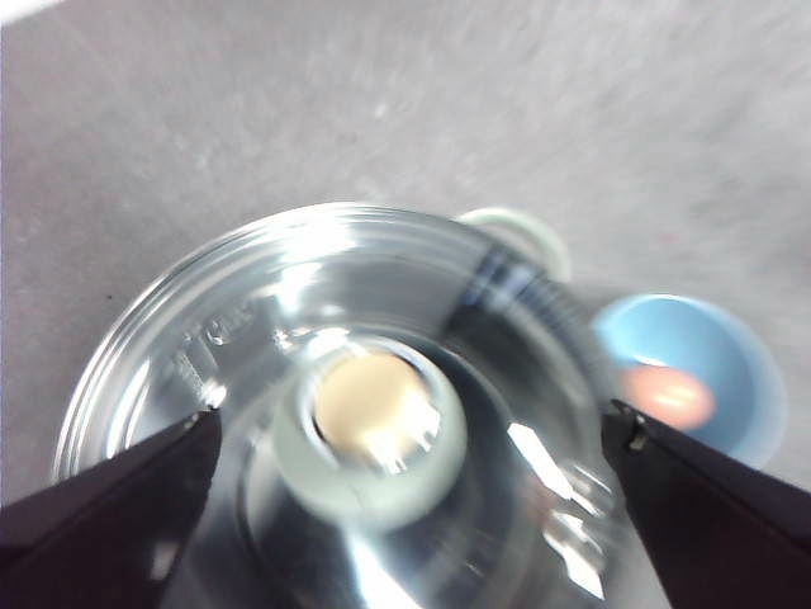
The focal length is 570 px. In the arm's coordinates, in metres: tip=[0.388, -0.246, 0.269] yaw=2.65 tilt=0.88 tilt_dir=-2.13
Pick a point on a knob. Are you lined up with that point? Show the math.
Knob: at (371, 437)
Going straight down, the gripper lands at: (397, 499)
Offset right in the image ≈ -0.009 m
Offset up in the image ≈ 0.015 m
Image right, in the arm's axes = (cos(yaw), sin(yaw)) = (cos(2.65), sin(2.65)) = (-0.882, 0.472)
Image up, in the arm's axes = (-sin(yaw), cos(yaw)) = (-0.472, -0.882)
Move = offset right · image right + offset up · image up = -0.009 · (-0.882, 0.472) + 0.015 · (-0.472, -0.882) = (0.001, -0.017) m
New position = tip + move = (0.388, -0.246) + (0.001, -0.017) = (0.389, -0.263) m
Distance to move = √(0.001² + (-0.017)²) = 0.017 m
Lined up (within 0.02 m)? 0.017 < 0.02, so yes
